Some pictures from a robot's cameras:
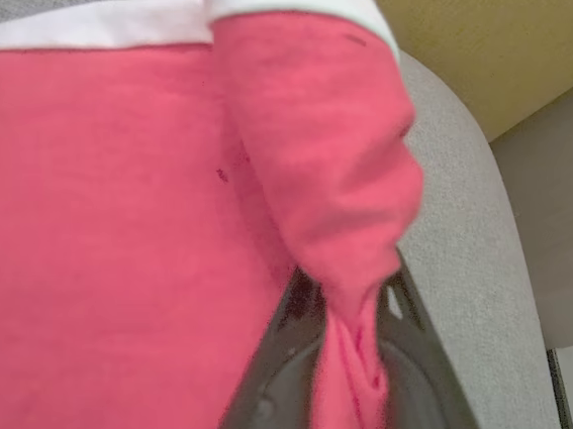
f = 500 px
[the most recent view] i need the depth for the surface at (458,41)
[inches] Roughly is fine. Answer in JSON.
{"estimate_in": 16}
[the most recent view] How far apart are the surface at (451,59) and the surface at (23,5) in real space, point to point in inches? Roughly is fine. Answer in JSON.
{"estimate_in": 13}
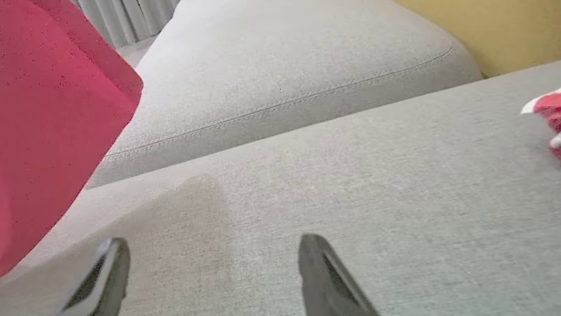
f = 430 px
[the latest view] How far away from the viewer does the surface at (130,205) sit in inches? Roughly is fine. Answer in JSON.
{"estimate_in": 12}
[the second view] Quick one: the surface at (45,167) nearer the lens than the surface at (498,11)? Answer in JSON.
{"estimate": true}
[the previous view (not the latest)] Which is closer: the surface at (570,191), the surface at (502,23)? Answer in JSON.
{"estimate": "surface at (502,23)"}
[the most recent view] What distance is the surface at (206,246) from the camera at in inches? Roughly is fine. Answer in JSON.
{"estimate_in": 10}
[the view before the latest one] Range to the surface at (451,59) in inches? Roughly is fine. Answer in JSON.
{"estimate_in": 17}
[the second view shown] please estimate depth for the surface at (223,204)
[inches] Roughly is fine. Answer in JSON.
{"estimate_in": 11}
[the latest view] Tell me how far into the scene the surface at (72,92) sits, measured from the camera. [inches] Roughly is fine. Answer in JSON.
{"estimate_in": 10}
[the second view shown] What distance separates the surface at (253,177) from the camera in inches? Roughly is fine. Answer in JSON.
{"estimate_in": 12}
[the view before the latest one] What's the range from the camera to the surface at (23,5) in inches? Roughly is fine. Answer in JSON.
{"estimate_in": 8}
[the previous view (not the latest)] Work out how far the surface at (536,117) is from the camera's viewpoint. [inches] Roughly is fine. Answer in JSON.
{"estimate_in": 20}
